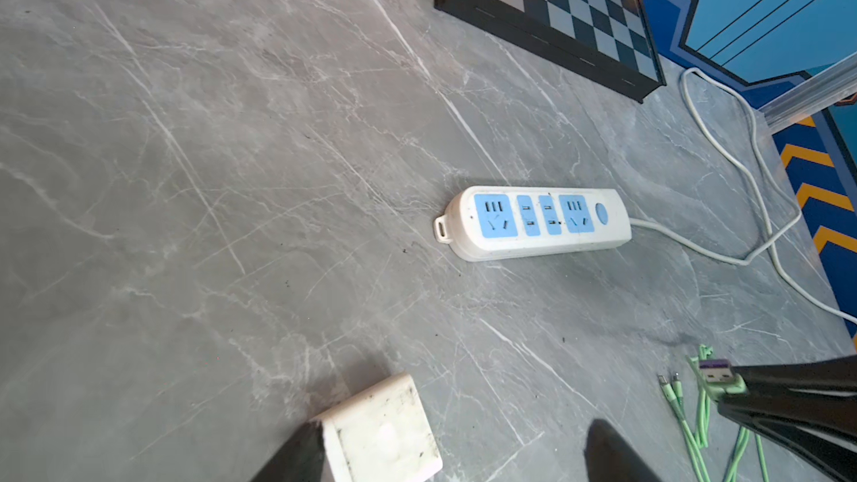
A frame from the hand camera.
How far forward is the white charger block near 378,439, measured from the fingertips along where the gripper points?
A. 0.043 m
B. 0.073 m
B
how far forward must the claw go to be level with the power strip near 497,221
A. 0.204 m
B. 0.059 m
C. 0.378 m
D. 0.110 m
A
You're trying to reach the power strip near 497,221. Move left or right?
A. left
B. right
B
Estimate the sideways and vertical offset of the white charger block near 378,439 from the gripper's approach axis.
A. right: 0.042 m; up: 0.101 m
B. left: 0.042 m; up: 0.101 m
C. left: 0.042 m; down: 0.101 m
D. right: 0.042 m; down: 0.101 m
C
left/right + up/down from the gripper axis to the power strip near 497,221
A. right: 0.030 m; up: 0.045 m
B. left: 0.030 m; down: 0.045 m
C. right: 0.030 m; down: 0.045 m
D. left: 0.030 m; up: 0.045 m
C
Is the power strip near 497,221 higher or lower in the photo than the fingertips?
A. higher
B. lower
A
